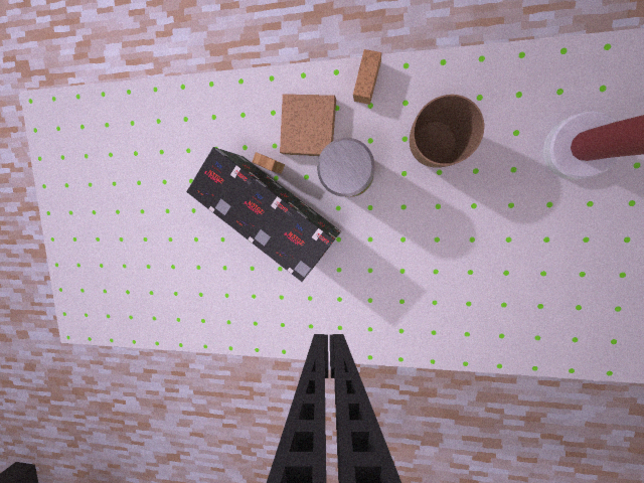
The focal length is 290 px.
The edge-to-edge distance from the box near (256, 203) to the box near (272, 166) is 0.3 inches.
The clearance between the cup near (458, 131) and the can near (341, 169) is 2.1 inches.
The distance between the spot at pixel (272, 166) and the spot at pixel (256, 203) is 2.8 inches.
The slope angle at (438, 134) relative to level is 0°.
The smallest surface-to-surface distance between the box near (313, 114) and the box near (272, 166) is 0.5 inches.
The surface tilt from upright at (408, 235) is 90°.
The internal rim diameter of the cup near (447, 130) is 3.2 inches.
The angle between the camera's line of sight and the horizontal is 77°.
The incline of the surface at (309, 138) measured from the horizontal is 0°.
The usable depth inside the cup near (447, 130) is 3.4 inches.
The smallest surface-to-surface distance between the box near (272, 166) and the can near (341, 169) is 3.0 inches.
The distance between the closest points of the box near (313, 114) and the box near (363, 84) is 1.1 inches.
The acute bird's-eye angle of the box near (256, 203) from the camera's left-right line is 37°.
